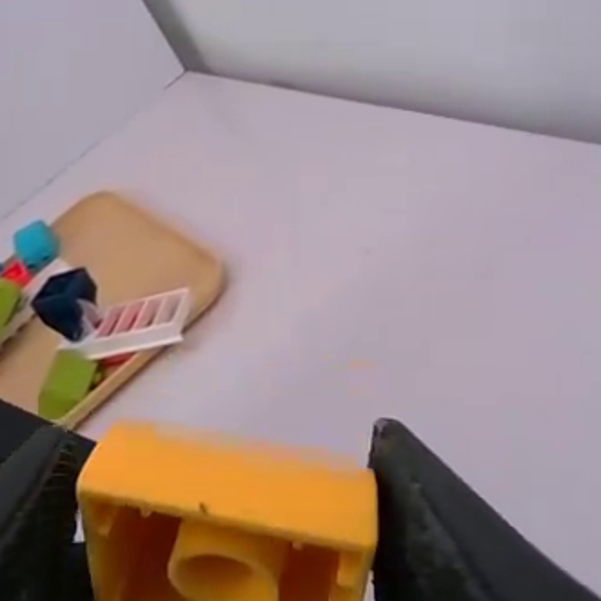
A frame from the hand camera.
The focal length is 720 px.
- how far r the fingers from the yellow block at 218,532
[millimeters] No need to be exact. Number only.
= 19
